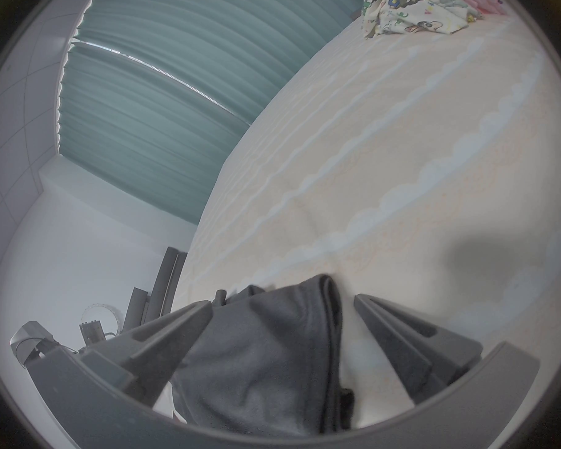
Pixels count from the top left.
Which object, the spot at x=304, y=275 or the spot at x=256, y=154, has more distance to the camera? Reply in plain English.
It would be the spot at x=256, y=154.
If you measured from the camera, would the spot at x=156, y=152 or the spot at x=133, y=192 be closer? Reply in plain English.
the spot at x=156, y=152
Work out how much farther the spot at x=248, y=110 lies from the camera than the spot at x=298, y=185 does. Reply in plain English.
Roughly 104.5 cm farther from the camera.
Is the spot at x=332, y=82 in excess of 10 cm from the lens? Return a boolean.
true
